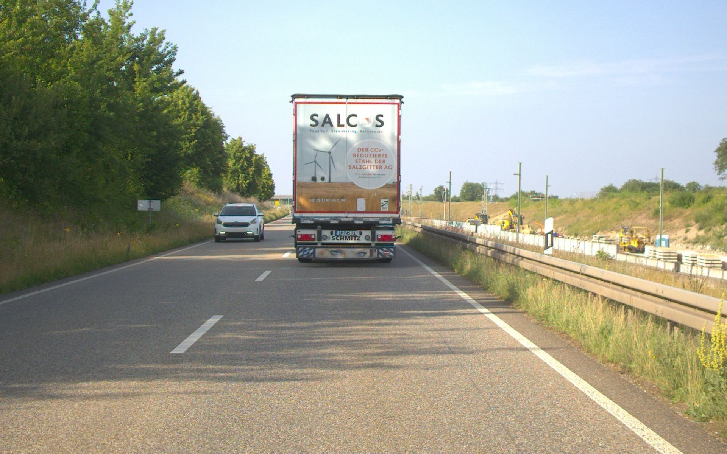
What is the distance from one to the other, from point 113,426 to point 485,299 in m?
12.5

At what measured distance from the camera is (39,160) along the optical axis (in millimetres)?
40850

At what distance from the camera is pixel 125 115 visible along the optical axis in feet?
163

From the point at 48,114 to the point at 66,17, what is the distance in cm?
1294

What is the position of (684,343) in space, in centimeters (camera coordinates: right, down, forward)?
(299, 111, 1199)

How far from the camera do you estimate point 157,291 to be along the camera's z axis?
2254 centimetres

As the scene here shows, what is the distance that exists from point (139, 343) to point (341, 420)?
5591 millimetres

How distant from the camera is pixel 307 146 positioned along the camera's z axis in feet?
97.2

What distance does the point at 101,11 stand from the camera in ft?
181

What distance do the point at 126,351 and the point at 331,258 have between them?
1632 cm

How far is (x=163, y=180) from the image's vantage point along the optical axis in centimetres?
6750

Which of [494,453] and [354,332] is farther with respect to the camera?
[354,332]

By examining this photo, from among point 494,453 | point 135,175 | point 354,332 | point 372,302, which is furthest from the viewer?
point 135,175

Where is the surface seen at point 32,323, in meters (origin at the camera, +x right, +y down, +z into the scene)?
(-4.24, 1.30, 16.73)

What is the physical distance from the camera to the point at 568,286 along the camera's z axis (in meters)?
18.4

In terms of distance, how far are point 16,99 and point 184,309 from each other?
23.8m

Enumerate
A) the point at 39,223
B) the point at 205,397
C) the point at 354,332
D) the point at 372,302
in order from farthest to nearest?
1. the point at 39,223
2. the point at 372,302
3. the point at 354,332
4. the point at 205,397

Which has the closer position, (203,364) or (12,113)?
(203,364)

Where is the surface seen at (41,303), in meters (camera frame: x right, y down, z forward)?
(-4.97, 1.25, 20.17)

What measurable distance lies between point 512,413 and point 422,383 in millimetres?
1697

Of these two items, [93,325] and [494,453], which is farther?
[93,325]

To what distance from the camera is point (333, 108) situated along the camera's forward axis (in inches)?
1163

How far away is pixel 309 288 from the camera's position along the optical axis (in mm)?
23492
